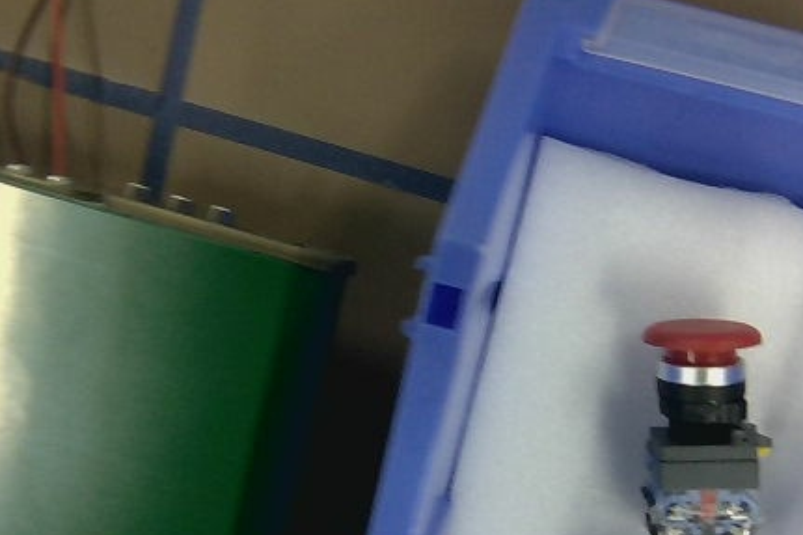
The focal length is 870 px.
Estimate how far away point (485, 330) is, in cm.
30.2
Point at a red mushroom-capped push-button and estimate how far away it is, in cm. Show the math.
Position in the image: (692, 342)
Edge pixels: (645, 342), (761, 342)
Apparent span = 761 − 645 = 116 px
Real span ≈ 3.7 cm
Depth = focal length × real span ÷ apparent span = 870 × 3.7 ÷ 116 = 27.8 cm
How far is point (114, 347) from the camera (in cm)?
28.6
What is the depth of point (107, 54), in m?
0.347
